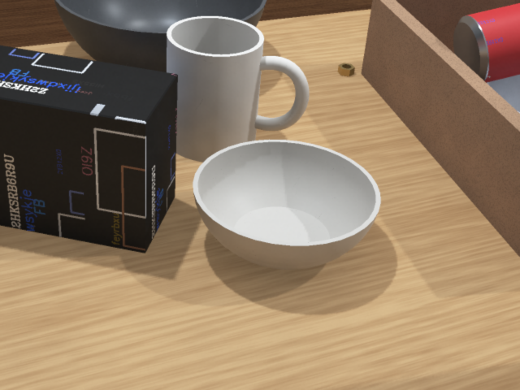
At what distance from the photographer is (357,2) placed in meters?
3.396

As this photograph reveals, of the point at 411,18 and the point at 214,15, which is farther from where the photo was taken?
the point at 214,15

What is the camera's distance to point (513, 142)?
554 millimetres

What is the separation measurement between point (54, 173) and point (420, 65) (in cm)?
30.0

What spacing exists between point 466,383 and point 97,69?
28.6 centimetres

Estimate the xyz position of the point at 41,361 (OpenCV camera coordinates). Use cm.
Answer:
(-11.6, 8.8, 45.3)

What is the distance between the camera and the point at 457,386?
1.514 feet

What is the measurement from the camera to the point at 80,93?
50.3 cm

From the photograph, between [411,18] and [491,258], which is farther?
[411,18]

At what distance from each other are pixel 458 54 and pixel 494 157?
0.409 feet

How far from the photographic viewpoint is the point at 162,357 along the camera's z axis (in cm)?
46.3

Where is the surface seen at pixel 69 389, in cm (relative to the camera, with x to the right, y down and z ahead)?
(-9.8, 10.0, 43.9)

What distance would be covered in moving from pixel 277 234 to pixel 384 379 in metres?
0.132

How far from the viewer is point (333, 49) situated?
80.8cm

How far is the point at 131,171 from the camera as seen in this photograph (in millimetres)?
502

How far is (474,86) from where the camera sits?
1.949 feet

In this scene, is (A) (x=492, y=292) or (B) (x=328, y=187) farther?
(B) (x=328, y=187)
